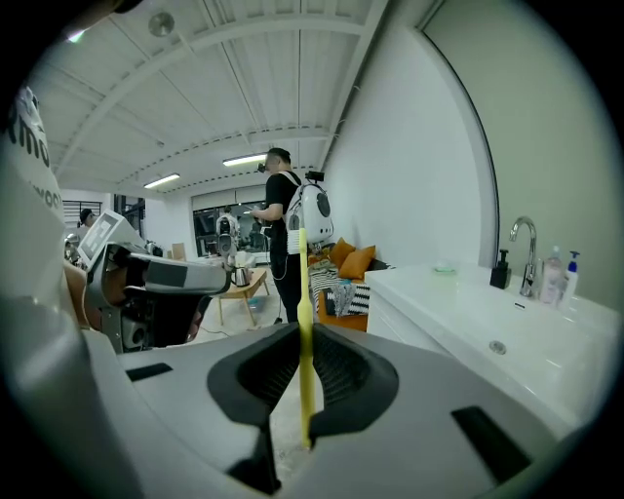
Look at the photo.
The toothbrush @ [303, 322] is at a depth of 0.11 m.
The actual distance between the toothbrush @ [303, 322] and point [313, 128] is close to 3.13 m.
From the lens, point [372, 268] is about 1.41 m away.
